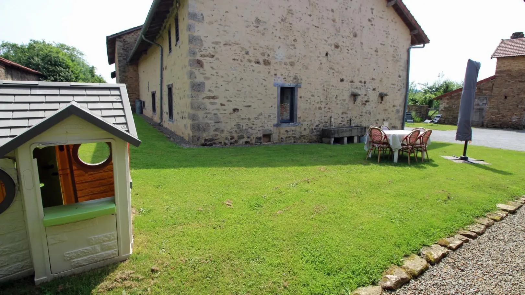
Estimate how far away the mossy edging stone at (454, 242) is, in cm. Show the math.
Edge pixels: (437, 244), (467, 237)
True span ≈ 37.2 cm
Span in pixels = sqrt((467 - 437)^2 + (244 - 237)^2) = 31 px
Focal length ≈ 260 px
Distance from the camera = focal length * true span / span in pixels = 260 * 37.2 / 31 = 312.0 cm
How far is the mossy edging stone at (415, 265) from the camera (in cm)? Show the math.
Edge pixels: (406, 257), (423, 272)
True span ≈ 23.1 cm
Span in pixels = sqrt((423 - 406)^2 + (272 - 257)^2) = 23 px
Distance from the camera = focal length * true span / span in pixels = 260 * 23.1 / 23 = 261.1 cm
